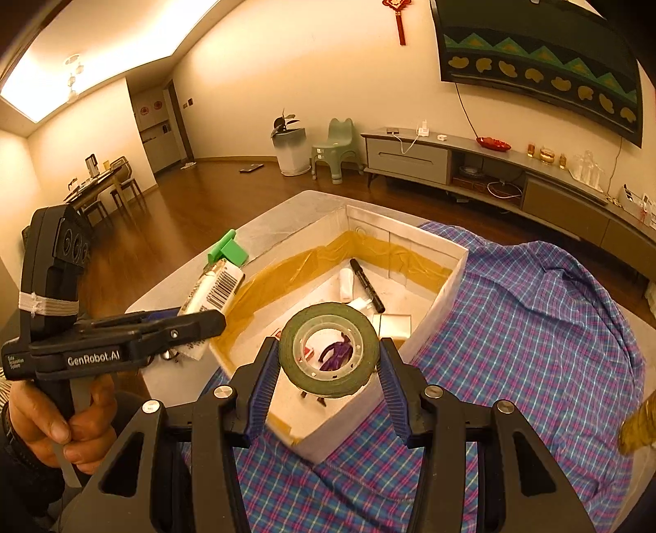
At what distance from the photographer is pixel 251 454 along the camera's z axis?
0.23 m

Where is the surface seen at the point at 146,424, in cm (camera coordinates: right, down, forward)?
(-5.5, 4.7, 5.0)

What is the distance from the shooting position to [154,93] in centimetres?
344.9

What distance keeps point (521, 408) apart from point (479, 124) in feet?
5.58

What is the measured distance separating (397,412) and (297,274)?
1.100 feet

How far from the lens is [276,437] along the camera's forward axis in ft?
0.75

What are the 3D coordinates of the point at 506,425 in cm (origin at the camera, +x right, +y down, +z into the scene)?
(5.4, 4.7, 5.1)

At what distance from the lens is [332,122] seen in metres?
1.97

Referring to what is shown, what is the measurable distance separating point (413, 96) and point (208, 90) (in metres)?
3.21

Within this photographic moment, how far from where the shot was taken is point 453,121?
53.85 inches

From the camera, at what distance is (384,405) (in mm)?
271

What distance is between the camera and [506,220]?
1.34m

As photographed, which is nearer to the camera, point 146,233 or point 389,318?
point 389,318

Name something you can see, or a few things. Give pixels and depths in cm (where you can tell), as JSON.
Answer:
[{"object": "purple figurine", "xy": [336, 355], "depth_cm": 32.2}, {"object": "plaid cloth", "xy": [533, 328], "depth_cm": 30.2}, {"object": "gold crumpled wrapper", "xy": [640, 423]}, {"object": "white tube", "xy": [347, 283], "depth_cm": 39.8}, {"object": "black marker", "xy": [367, 285], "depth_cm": 42.0}]

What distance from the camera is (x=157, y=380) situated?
0.33 m

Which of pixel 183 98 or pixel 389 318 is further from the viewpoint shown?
pixel 183 98

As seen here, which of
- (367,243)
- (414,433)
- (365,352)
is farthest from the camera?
(367,243)

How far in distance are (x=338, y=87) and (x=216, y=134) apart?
261.2cm
